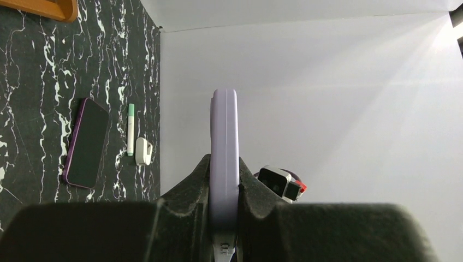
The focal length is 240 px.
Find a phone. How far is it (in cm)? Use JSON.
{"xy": [81, 171], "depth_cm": 37.3}
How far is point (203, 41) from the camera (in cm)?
83.0
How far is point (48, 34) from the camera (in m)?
0.33
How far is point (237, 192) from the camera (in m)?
0.09
